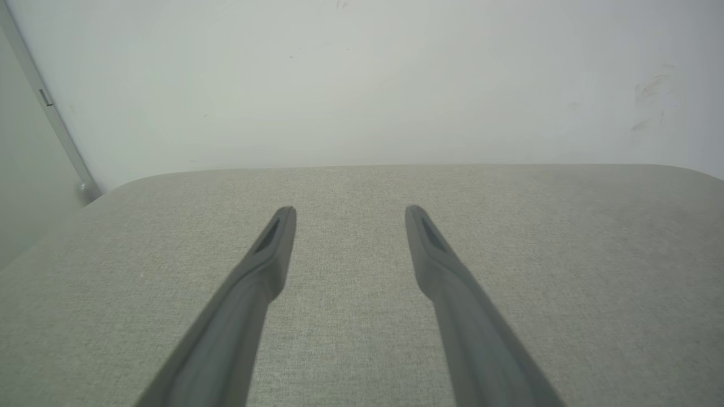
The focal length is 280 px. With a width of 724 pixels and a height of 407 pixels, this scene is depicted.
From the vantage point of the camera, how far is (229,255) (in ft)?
0.912

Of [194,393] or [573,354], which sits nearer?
[194,393]

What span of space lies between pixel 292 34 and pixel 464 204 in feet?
1.533

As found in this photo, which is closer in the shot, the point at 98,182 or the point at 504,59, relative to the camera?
the point at 504,59

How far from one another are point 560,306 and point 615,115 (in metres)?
0.686

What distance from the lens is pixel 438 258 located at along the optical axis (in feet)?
0.257

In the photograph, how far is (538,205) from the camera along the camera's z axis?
0.355 m

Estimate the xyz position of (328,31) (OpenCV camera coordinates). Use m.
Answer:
(-0.065, -0.322, 0.546)

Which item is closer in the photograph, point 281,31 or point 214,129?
point 281,31

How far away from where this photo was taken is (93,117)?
2.011ft

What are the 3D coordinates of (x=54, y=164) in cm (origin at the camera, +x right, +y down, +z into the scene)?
(-70.2, -6.6, 59.3)

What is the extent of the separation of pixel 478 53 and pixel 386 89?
0.671ft

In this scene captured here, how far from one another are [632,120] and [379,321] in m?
0.845

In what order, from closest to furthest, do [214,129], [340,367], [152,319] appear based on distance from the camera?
[340,367] < [152,319] < [214,129]

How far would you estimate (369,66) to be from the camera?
58.1cm

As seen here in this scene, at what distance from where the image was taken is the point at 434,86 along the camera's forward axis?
1.986 feet

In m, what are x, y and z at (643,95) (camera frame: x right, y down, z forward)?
(0.675, -0.236, 0.629)

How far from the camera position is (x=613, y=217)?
0.331 m

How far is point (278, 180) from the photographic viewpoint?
1.411 ft

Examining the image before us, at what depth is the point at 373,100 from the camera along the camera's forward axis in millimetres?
615

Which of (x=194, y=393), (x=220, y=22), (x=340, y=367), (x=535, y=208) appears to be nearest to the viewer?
(x=194, y=393)

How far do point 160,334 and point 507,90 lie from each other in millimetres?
718

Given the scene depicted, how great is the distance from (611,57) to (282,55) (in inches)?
28.10
